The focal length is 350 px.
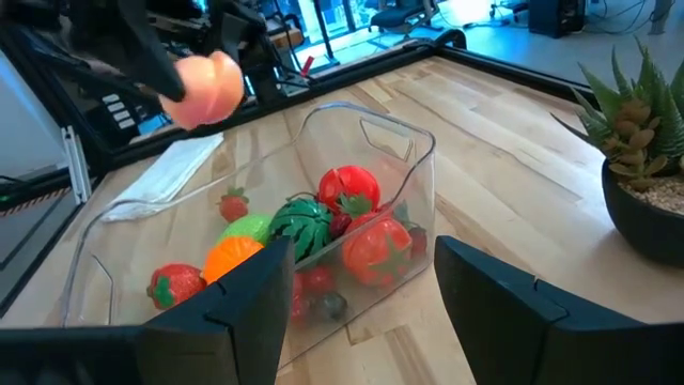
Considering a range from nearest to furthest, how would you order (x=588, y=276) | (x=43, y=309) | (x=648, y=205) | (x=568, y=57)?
(x=648, y=205), (x=588, y=276), (x=43, y=309), (x=568, y=57)

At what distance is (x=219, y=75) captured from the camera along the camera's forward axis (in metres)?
0.233

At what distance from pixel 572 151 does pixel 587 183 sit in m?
0.058

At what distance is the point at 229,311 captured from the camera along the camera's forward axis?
6.1 centimetres

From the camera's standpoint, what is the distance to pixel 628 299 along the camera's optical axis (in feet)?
0.728

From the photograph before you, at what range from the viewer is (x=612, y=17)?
10.242 feet

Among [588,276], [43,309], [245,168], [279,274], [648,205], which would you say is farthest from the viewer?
[245,168]

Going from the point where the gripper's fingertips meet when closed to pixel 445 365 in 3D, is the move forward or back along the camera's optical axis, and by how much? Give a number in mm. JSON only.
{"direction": "forward", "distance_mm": 110}

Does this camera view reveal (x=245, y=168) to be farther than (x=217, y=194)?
Yes

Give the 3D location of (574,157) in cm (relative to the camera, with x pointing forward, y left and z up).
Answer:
(35.1, -23.8, 3.5)

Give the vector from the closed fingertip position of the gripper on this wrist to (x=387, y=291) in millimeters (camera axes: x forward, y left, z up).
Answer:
(163, -26, -59)

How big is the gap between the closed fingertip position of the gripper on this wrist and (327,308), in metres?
0.154

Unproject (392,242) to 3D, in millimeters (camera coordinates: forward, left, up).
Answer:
(247, -37, -35)

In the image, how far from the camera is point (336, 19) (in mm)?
4533

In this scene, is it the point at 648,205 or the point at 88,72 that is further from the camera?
the point at 88,72

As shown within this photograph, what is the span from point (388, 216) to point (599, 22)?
4.054 meters

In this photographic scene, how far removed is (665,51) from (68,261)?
3.402 metres

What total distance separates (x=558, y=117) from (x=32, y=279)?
686 mm

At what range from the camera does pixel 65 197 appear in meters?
0.655

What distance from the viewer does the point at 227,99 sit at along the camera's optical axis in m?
0.238

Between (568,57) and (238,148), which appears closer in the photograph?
(238,148)

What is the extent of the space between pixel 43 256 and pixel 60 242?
1.06 inches

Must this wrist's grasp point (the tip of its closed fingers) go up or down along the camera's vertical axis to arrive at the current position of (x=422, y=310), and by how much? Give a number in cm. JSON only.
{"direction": "down", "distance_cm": 6.8}

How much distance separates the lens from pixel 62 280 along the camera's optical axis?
1.359 ft

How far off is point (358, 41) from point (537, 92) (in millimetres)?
4501

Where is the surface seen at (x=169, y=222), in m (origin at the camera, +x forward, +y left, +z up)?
(0.461, 0.229, -0.040)

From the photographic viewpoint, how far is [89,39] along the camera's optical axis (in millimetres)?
218
